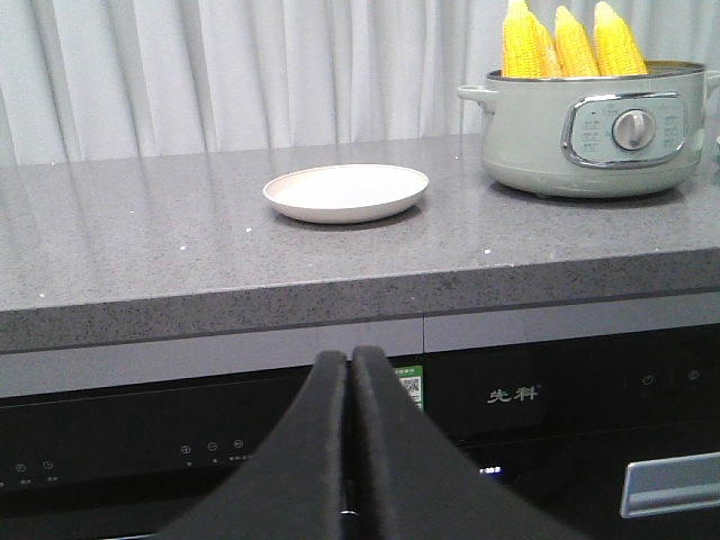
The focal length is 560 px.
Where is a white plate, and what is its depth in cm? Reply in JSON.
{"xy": [339, 194], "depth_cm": 70.9}
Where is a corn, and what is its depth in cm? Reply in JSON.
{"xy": [619, 53], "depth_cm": 69.4}
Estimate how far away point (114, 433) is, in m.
0.52
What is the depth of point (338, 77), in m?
1.05
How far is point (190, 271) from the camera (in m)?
0.52
